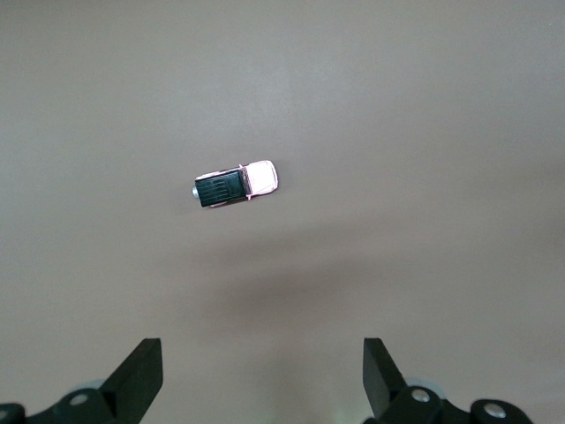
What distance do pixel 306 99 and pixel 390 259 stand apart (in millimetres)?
302

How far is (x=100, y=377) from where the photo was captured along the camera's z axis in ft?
2.042

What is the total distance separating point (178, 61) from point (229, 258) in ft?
1.070

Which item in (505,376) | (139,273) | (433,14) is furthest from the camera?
(505,376)

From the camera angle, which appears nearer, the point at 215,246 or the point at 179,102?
the point at 179,102

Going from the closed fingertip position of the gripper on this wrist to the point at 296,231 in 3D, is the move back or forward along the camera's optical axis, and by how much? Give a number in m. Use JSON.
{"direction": "forward", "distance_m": 0.417}

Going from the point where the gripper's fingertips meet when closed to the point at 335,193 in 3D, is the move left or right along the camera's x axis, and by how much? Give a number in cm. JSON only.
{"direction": "right", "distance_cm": 9.3}

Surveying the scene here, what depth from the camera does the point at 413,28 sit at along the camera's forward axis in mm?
524

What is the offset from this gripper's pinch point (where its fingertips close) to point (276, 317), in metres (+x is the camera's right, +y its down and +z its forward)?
(-0.005, 0.118, 0.442)

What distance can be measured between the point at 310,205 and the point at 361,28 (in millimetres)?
285

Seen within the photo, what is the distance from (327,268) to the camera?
1.941 ft

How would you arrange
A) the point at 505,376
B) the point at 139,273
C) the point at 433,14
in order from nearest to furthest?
the point at 433,14 < the point at 139,273 < the point at 505,376

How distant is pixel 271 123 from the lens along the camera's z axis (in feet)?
1.800

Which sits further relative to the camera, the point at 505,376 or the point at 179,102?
the point at 505,376

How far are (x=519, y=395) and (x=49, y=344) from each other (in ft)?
2.860

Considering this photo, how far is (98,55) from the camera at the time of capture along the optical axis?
0.526 m

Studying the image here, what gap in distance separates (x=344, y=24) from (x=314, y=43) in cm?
5.4

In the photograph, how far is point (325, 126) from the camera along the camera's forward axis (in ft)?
1.805

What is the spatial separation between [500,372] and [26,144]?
918 millimetres

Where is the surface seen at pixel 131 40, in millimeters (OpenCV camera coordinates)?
(-237, -270, 522)

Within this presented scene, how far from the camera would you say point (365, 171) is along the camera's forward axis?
563 millimetres

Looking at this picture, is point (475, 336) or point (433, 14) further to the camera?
point (475, 336)

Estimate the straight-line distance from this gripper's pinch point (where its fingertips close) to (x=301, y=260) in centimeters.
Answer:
42.7

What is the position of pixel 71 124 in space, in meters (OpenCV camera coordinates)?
(-0.342, -0.147, 0.544)

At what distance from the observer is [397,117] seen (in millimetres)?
548

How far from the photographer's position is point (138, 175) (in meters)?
0.561

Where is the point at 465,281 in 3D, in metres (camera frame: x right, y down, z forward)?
(0.317, 0.115, 0.598)
